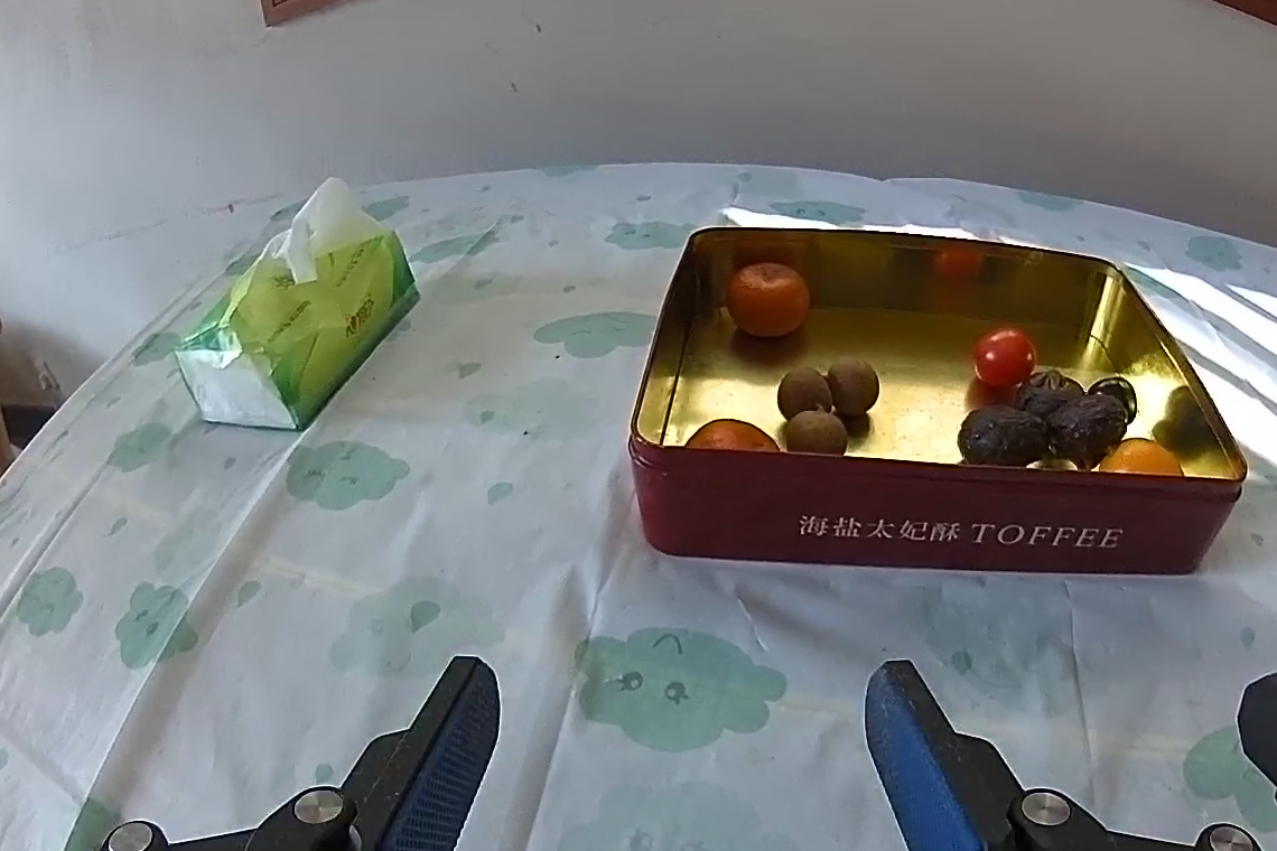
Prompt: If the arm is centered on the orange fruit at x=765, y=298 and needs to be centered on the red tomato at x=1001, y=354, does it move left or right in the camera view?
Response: right

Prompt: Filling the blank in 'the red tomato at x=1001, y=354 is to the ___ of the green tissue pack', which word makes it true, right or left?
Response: right

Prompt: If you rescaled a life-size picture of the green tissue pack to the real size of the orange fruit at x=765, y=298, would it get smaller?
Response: yes

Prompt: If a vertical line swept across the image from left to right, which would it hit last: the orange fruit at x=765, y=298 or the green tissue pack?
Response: the orange fruit

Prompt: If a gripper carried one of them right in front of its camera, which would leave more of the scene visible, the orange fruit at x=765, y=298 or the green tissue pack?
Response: the orange fruit

